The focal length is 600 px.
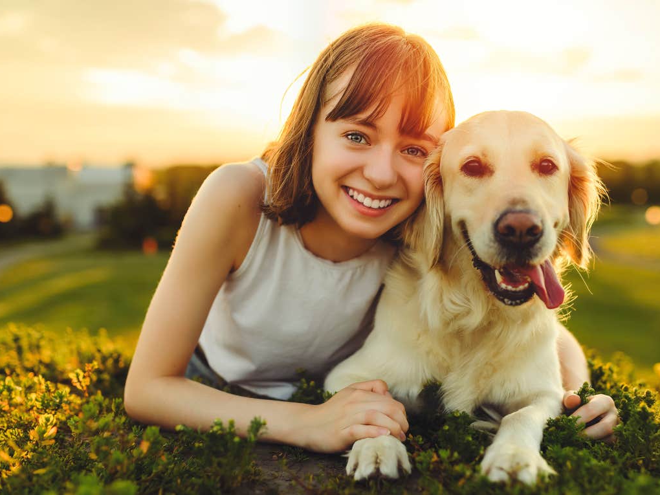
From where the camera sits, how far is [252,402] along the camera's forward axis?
2.35 m

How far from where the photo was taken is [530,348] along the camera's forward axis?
2.49m

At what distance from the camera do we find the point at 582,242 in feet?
8.37

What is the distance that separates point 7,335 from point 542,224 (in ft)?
11.5

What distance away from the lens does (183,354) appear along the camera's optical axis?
2590mm

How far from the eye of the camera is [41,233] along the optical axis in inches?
1182

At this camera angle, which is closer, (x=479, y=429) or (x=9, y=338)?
(x=479, y=429)

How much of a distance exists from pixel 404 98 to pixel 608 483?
62.5 inches

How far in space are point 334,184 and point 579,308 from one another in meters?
14.4

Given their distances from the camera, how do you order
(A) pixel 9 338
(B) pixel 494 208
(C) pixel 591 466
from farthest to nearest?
(A) pixel 9 338
(B) pixel 494 208
(C) pixel 591 466

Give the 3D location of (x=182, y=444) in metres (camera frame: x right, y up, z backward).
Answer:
(-0.54, -0.72, -2.23)

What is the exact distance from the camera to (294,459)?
2189 millimetres

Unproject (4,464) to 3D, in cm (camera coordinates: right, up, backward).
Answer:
(-111, -74, -210)

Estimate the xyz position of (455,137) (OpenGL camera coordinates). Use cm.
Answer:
(52, 46, -246)

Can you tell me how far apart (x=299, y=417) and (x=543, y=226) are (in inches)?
44.8

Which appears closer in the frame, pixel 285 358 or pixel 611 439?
pixel 611 439

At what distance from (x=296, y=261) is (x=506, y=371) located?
3.54ft

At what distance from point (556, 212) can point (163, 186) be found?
2821 cm

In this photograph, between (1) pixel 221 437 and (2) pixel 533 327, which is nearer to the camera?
(1) pixel 221 437

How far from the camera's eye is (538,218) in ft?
6.86

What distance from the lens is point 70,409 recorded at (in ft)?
8.72

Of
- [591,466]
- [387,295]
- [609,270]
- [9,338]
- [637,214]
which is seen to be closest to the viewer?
[591,466]

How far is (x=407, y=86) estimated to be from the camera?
2461mm
